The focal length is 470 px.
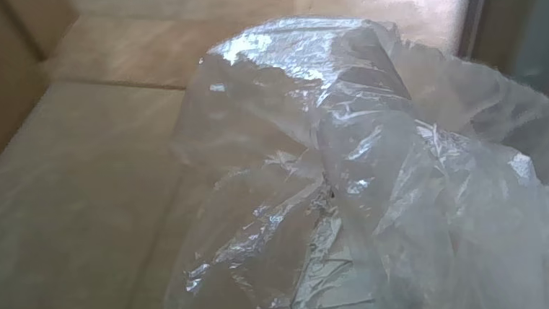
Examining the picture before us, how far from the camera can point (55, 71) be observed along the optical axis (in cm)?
122.3

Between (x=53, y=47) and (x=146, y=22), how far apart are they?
231mm

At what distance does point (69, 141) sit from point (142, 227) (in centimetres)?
29.9

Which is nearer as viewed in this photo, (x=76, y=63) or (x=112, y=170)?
(x=112, y=170)

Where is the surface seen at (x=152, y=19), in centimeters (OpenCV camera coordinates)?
(-31.8, -35.7, 131.2)

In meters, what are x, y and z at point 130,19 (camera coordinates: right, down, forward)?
(-0.376, -0.360, 1.323)

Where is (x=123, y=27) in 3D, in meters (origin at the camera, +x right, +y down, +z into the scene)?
(-0.389, -0.331, 1.303)

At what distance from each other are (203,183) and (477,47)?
1.928 feet

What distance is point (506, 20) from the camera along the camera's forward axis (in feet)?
2.552

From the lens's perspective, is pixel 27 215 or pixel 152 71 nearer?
pixel 27 215

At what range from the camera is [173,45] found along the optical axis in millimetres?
1230

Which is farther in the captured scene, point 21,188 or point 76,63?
point 76,63

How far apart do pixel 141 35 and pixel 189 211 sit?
580mm

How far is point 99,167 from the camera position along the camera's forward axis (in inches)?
39.98

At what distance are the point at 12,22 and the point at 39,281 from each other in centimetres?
57.5

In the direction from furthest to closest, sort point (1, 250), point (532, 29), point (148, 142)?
point (148, 142)
point (1, 250)
point (532, 29)

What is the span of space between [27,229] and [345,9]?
2.896ft

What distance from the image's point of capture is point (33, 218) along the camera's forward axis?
95.7 cm

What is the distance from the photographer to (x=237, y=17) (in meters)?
1.275

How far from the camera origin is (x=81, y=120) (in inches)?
43.53

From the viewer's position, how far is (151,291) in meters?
0.826

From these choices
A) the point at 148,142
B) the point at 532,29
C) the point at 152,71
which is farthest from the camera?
the point at 152,71

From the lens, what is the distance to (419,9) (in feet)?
3.955
